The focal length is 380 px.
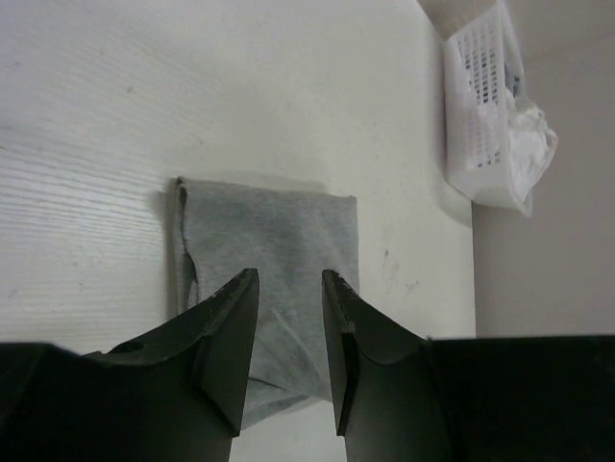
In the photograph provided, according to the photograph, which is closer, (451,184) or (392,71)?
(392,71)

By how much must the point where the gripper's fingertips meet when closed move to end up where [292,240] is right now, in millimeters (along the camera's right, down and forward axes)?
(-1, -14, 136)

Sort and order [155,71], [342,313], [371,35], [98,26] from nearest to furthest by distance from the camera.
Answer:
[342,313] → [98,26] → [155,71] → [371,35]

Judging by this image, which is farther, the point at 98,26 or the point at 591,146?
the point at 591,146

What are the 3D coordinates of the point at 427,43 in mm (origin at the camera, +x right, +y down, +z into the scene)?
(213, -323, 624)

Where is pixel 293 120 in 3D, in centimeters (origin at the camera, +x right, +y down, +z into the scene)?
(-0.6, -10.4, 33.9)

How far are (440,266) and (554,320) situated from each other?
0.29m

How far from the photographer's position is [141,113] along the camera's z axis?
0.23 metres

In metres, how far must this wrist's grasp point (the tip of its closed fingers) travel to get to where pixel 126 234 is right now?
0.12

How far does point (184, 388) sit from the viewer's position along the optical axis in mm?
62

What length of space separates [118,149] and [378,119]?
33.6cm

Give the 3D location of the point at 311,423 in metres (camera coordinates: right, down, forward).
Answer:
(0.010, 0.166, 0.332)

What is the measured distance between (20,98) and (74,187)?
0.05m

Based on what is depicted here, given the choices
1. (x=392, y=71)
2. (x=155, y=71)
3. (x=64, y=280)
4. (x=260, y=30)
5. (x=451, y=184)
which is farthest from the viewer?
(x=451, y=184)

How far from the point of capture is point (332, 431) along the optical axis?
1.162ft

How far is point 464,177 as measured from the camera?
63.2 centimetres

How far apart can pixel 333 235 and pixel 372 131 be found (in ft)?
0.64

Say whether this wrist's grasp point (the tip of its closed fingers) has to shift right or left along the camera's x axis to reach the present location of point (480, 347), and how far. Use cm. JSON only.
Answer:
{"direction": "right", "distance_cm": 2.1}

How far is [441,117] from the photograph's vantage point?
0.66 meters

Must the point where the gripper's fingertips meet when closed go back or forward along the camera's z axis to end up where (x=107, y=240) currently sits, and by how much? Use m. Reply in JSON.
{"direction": "forward", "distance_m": 0.057}

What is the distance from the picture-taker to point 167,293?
0.23 metres

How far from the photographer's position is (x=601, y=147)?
0.68m

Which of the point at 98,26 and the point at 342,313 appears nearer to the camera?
the point at 342,313

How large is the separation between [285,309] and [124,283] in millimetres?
121

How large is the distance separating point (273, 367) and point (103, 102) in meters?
0.20

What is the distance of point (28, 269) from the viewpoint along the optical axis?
0.582ft

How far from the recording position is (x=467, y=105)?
2.070 feet
